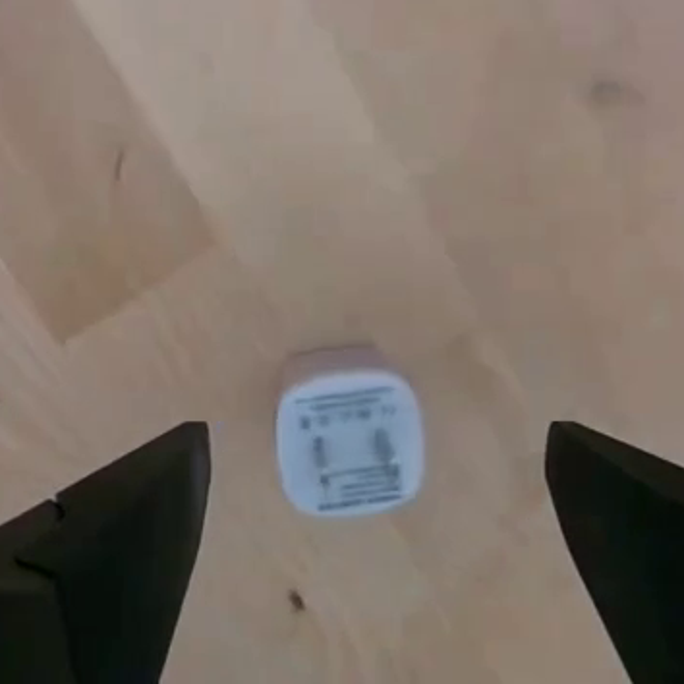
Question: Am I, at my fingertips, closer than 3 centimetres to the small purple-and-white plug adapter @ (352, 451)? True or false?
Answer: true

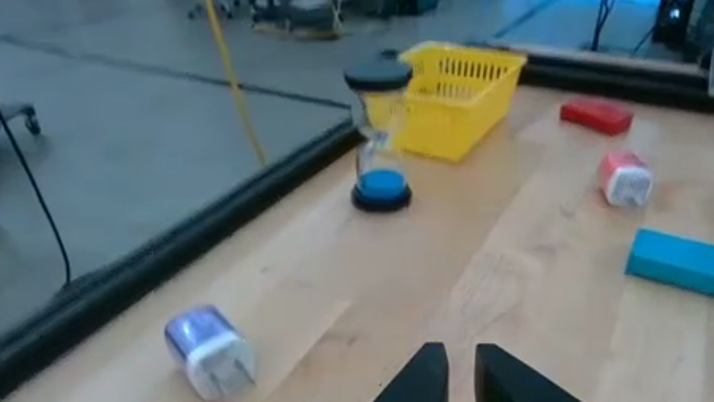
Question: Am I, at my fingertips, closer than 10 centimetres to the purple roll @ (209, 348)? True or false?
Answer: false

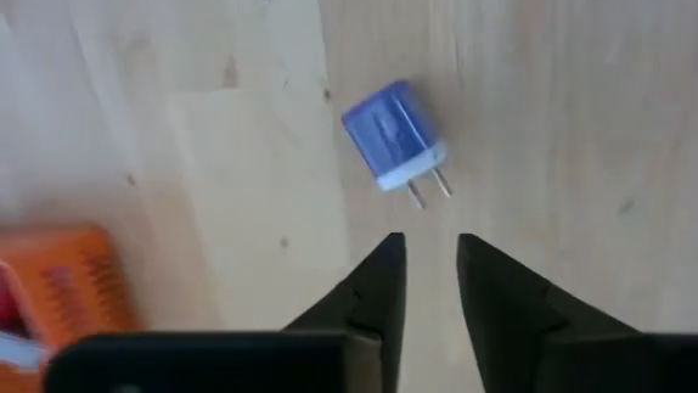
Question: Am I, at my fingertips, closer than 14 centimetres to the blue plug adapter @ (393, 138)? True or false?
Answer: true

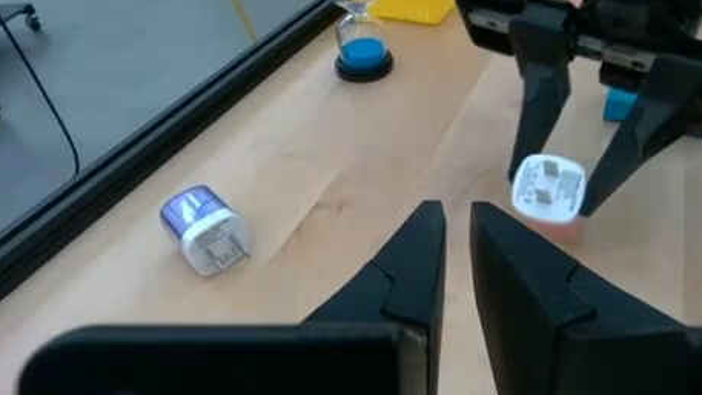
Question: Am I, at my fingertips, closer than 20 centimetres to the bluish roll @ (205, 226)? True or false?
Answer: true

